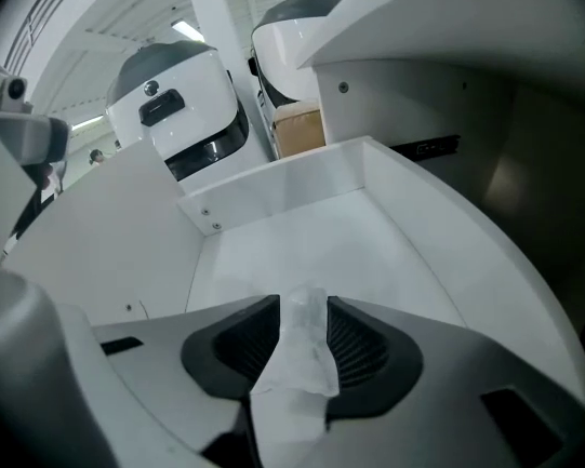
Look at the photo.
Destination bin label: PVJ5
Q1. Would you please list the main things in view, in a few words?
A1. White drawer, gripper, crumpled white item, brown box, white machines, ceiling lights

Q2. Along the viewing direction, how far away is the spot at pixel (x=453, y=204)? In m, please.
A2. ~0.084 m

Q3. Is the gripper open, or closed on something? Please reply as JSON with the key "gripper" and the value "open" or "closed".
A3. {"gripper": "closed"}

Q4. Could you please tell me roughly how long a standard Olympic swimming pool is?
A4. An Olympic swimming pool is 50 metres long.

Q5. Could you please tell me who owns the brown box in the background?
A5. Sorry, the photo can't show that.

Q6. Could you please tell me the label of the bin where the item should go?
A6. The item should go to the bin labelled PVJ5.

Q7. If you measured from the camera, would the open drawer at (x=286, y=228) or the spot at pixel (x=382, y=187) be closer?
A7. the spot at pixel (x=382, y=187)

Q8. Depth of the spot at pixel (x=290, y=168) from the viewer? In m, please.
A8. ~0.209 m

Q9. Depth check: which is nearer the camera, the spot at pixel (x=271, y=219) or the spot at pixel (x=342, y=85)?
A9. the spot at pixel (x=342, y=85)

